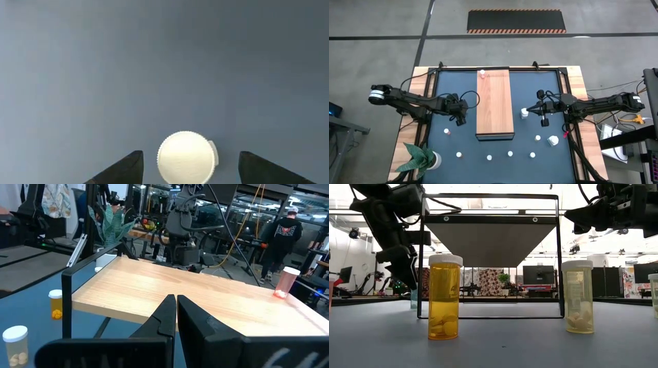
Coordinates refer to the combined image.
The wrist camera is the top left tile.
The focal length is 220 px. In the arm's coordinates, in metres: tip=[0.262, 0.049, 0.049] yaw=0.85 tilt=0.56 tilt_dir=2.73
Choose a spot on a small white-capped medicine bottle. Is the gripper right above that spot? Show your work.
Small white-capped medicine bottle: at (187, 161)
Spot straight below the gripper: (192, 160)
Gap right in the image ≈ -0.001 m
Gap up in the image ≈ -0.001 m
Image right, in the arm's axes = (cos(yaw), sin(yaw)) = (cos(0.85), sin(0.85)) = (0.660, 0.751)
Image up, in the arm's axes = (-sin(yaw), cos(yaw)) = (-0.751, 0.660)
Move = gap right * image right + gap up * image up = -0.001 * (0.660, 0.751) + (-0.001) * (-0.751, 0.660) = (0.000, -0.001) m
Target = tip + move = (0.262, 0.049) + (0.000, -0.001) = (0.262, 0.048) m
Length of the move = sqrt(0.000^2 + (-0.001)^2) = 0.001 m
Lined up (within 0.02 m)? 0.001 < 0.02, so yes
